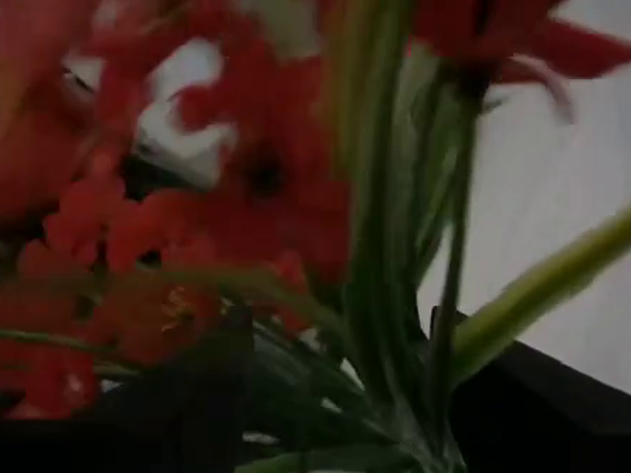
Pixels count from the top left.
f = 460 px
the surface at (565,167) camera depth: 15.0 in.
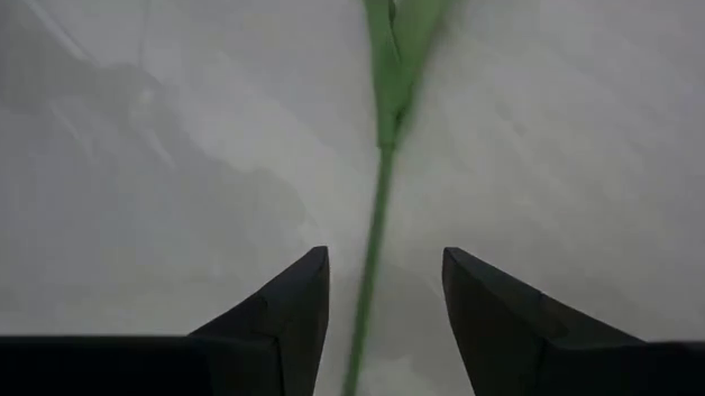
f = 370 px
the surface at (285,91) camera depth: 6.8 in.
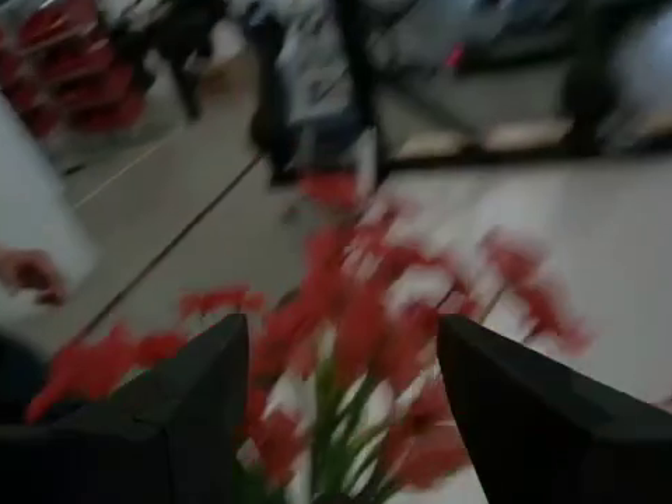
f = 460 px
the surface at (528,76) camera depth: 47.8 in.
